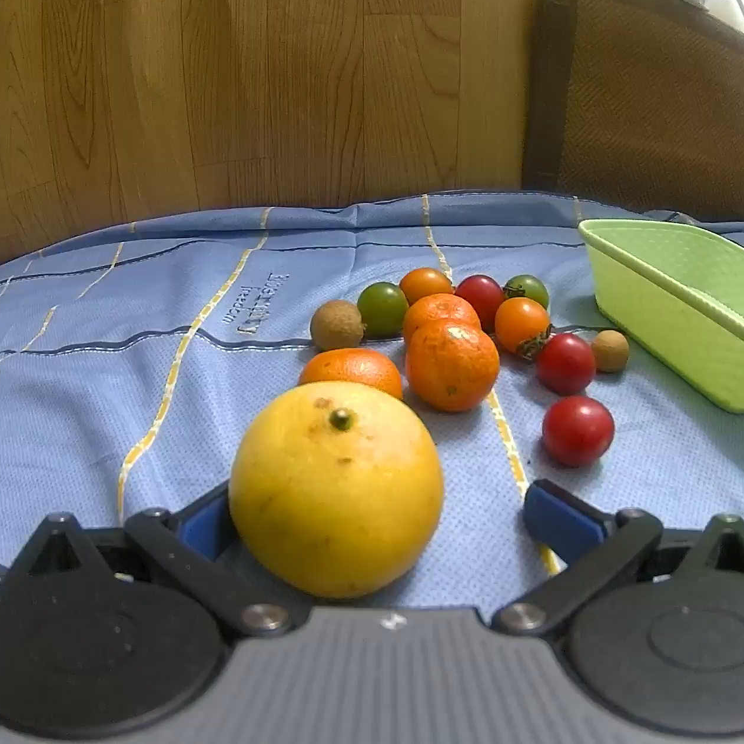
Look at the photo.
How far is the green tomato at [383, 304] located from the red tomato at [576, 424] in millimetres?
approx. 117 mm
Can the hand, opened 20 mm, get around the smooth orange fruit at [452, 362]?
no
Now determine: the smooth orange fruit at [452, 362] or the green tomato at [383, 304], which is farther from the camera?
the green tomato
